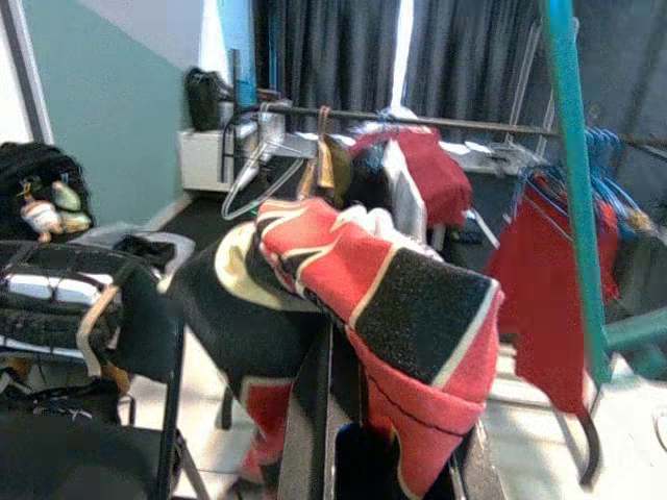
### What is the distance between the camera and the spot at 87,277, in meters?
Approx. 0.791m.

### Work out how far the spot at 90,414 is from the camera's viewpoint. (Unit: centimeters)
Approx. 96.7cm.

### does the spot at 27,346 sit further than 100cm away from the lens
No.

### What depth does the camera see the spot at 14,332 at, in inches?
Approx. 29.7in.

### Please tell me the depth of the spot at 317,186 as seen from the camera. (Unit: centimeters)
Approx. 108.3cm.

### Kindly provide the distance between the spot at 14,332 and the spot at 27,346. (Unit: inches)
Approx. 1.3in.

